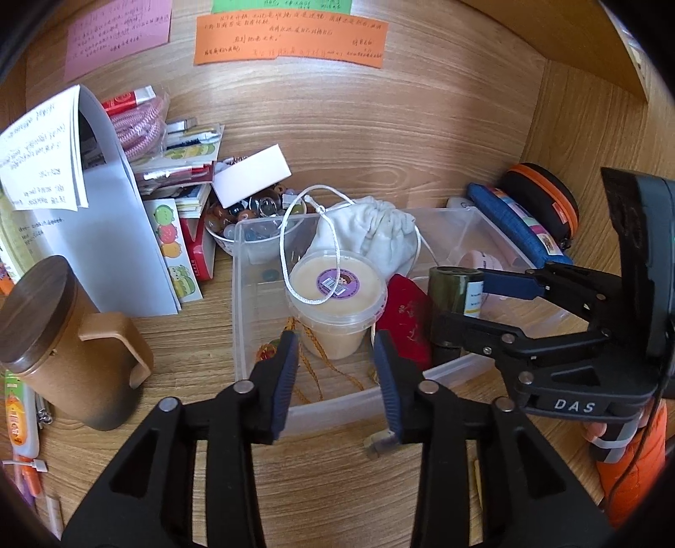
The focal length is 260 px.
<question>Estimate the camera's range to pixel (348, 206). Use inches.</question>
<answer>about 7.4 in</answer>
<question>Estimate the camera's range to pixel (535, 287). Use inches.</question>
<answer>about 5.7 in</answer>
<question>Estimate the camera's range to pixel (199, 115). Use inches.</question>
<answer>about 8.4 in</answer>
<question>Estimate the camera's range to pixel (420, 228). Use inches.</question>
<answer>about 10.3 in</answer>
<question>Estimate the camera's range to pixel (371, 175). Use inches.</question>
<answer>about 13.1 in</answer>
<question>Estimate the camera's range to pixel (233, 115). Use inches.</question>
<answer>about 9.0 in</answer>
